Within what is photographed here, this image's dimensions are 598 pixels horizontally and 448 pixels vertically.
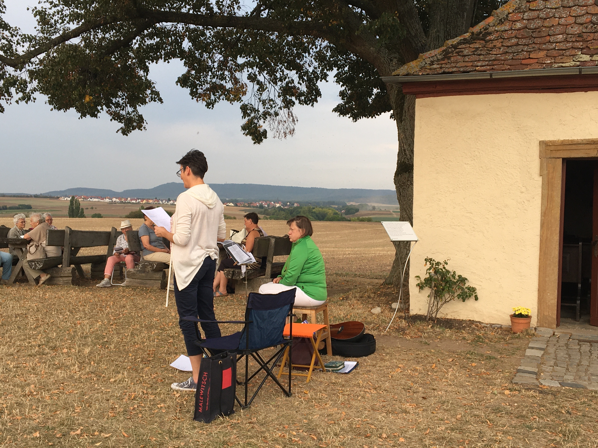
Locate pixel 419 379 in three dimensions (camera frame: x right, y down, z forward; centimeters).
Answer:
(119, 154, 561)

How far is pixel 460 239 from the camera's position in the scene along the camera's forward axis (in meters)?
8.05

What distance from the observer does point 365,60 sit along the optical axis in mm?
11609

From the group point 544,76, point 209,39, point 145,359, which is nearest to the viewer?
point 145,359

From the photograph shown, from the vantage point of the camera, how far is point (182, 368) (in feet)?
18.9

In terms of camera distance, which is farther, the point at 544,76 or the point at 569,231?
the point at 569,231

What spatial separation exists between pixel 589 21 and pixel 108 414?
24.9 ft

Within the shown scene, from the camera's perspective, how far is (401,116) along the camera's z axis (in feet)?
34.6

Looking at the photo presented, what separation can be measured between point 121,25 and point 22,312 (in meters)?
6.70

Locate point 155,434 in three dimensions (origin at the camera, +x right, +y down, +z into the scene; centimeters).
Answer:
(-105, 154, 415)

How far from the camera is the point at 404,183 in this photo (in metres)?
10.5

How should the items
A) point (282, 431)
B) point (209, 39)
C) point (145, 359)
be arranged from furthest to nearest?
1. point (209, 39)
2. point (145, 359)
3. point (282, 431)

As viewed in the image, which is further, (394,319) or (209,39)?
(209,39)

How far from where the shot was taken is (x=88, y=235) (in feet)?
37.9

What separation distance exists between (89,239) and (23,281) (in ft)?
5.83

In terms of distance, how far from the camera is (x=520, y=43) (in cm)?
781

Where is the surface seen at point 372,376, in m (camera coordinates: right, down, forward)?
(0.74, 1.53, 5.69)

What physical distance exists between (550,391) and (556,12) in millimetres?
5434

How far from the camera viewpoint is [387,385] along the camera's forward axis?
5.39 metres

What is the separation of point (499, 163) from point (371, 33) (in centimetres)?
353

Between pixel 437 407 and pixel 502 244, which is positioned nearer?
pixel 437 407

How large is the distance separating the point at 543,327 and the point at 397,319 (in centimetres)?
197

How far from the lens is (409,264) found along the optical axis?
30.8 ft
